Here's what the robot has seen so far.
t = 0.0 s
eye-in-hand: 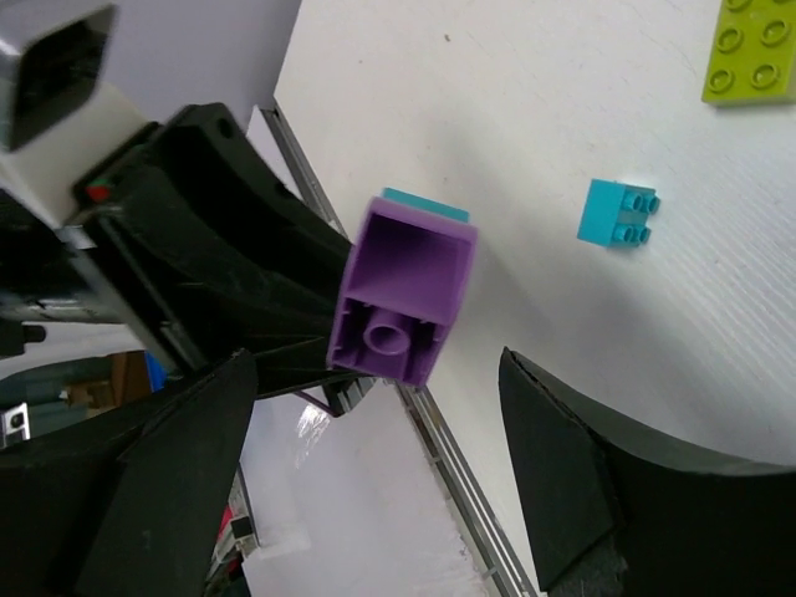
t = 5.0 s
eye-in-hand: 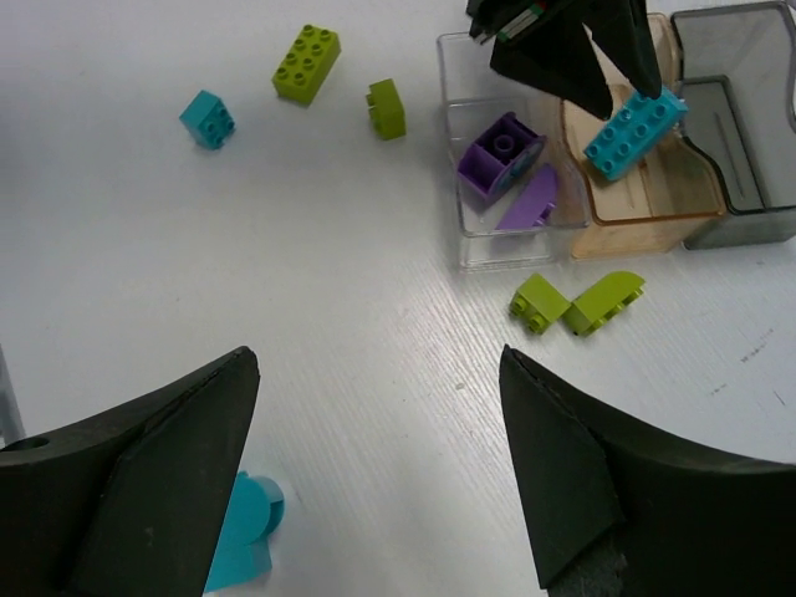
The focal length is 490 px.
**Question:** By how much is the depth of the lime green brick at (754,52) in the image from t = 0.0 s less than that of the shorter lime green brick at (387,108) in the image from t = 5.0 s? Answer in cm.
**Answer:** 17.1

